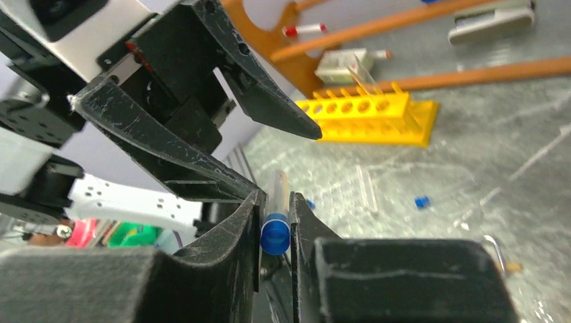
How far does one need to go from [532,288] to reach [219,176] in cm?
34.6

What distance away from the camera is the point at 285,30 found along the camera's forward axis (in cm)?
56.8

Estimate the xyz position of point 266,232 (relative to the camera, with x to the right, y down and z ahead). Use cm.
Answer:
(-1.0, 3.1, 12.3)

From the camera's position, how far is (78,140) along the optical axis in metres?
0.64

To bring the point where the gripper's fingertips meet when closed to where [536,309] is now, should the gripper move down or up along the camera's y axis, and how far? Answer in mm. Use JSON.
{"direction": "down", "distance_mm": 133}

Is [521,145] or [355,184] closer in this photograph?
[521,145]

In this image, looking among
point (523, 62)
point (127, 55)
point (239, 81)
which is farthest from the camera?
point (523, 62)

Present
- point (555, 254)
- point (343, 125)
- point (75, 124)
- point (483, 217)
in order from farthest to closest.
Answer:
1. point (343, 125)
2. point (483, 217)
3. point (555, 254)
4. point (75, 124)

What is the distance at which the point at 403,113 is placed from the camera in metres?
0.40

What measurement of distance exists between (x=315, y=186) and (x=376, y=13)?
312 millimetres

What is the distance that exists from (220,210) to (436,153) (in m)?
0.37

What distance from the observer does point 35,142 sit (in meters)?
0.30

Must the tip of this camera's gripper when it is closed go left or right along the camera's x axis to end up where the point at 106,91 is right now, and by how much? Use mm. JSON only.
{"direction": "left", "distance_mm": 89}

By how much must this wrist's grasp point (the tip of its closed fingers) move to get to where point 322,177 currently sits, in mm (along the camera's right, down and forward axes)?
(67, 16, 418)

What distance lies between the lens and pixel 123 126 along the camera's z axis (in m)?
0.15

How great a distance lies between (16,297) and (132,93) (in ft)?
0.55

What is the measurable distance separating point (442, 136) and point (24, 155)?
0.54 meters

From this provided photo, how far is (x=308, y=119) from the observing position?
0.675ft

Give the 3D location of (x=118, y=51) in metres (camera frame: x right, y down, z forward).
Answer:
(-0.100, -0.063, 0.168)

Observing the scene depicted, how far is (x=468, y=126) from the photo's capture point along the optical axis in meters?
0.42

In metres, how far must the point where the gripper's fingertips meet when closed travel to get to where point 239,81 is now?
0.10

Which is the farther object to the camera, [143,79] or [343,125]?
[343,125]

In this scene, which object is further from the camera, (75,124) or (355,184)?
(355,184)

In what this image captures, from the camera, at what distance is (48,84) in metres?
0.23

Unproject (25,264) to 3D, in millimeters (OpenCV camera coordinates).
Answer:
(-30, 12, 33)

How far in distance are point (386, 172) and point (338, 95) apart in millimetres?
208

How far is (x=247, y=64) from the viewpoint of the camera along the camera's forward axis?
0.643 feet
